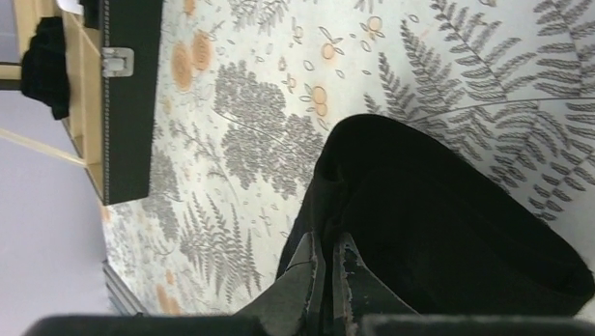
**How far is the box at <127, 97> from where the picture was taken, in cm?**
Approx. 40.1 centimetres.

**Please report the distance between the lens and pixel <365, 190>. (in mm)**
Approx. 185 millimetres.

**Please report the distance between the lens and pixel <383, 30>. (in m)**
Approx. 0.188 metres.

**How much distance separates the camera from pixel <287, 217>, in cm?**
Approx. 27.5 centimetres.

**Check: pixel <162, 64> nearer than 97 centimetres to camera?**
Yes.

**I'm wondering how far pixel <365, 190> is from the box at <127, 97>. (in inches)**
Approx. 11.6 inches.

